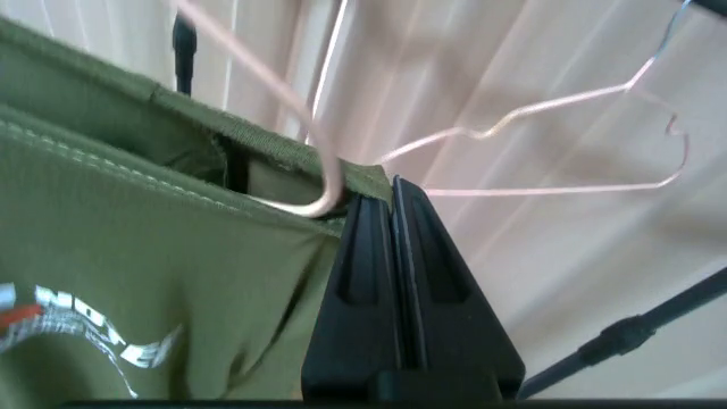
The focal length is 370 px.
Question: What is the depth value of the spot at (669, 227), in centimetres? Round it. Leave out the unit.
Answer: 59

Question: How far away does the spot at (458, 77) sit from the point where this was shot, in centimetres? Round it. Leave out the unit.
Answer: 56

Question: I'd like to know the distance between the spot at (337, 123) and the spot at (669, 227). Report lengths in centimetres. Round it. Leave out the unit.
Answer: 59

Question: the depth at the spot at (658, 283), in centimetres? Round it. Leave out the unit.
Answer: 66

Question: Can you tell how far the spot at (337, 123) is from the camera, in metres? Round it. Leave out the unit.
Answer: 0.70

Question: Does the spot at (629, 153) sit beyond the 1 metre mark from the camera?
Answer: no

